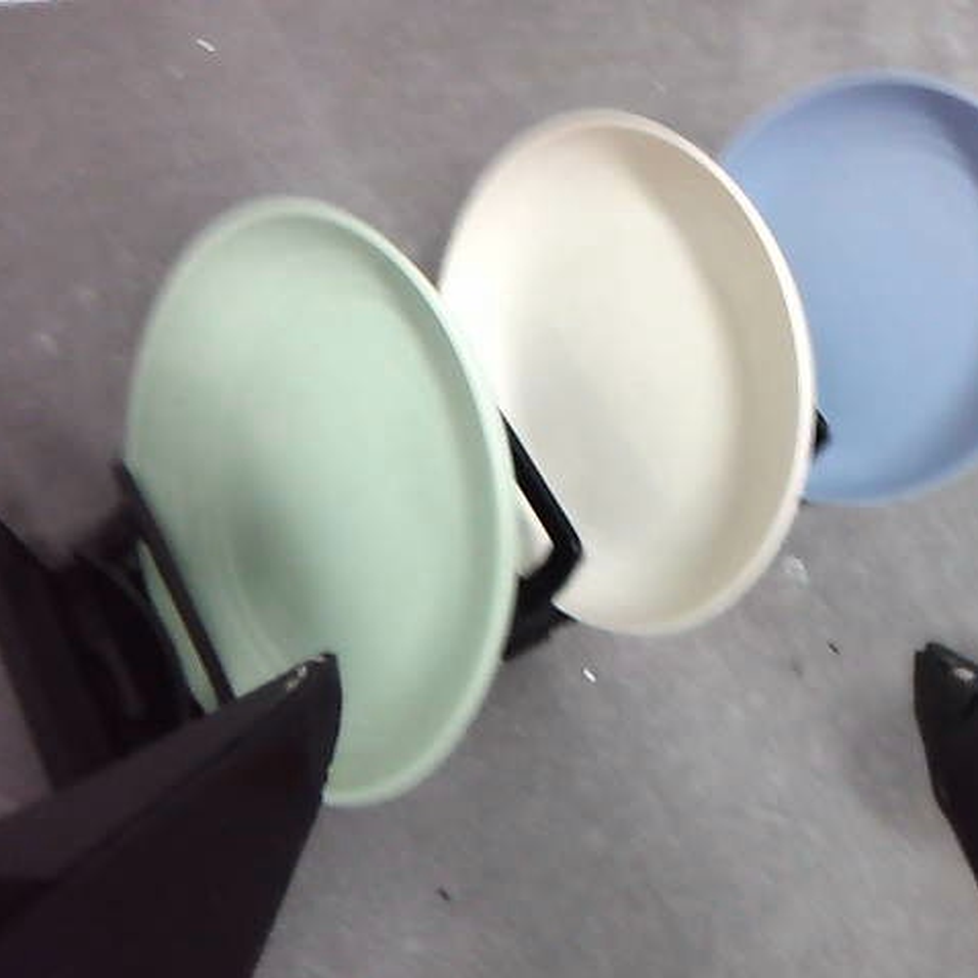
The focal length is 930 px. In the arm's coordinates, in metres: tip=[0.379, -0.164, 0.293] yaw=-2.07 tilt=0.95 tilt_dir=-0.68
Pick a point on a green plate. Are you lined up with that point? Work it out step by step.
Green plate: at (316, 455)
Where the gripper would land if lowered vertically: (454, 945)
Gap right in the picture ≈ -0.075 m
Gap up in the picture ≈ 0.153 m
Picture right, in the arm's axes = (cos(yaw), sin(yaw)) = (cos(-2.07), sin(-2.07)) = (-0.479, -0.878)
Picture up, in the arm's axes = (-sin(yaw), cos(yaw)) = (0.878, -0.479)
Move = gap right × picture right + gap up × picture up = -0.075 × (-0.479, -0.878) + 0.153 × (0.878, -0.479) = (0.170, -0.007) m
Target = tip + move = (0.379, -0.164) + (0.170, -0.007) = (0.549, -0.171) m
Length of the move = √(0.170² + (-0.007)²) = 0.170 m
Lined up (within 0.02 m)? 0.170 ≥ 0.02, so no
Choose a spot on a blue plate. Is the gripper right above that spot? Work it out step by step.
Blue plate: at (911, 213)
Where the gripper would land if lowered vertically: (454, 945)
Gap right in the picture ≈ 0.176 m
Gap up in the picture ≈ 0.304 m
Picture right, in the arm's axes = (cos(yaw), sin(yaw)) = (cos(-2.07), sin(-2.07)) = (-0.479, -0.878)
Picture up, in the arm's axes = (-sin(yaw), cos(yaw)) = (0.878, -0.479)
Move = gap right × picture right + gap up × picture up = 0.176 × (-0.479, -0.878) + 0.304 × (0.878, -0.479) = (0.183, -0.300) m
Target = tip + move = (0.379, -0.164) + (0.183, -0.300) = (0.562, -0.464) m
Length of the move = √(0.183² + (-0.300)²) = 0.351 m
Lined up (within 0.02 m)? 0.351 ≥ 0.02, so no
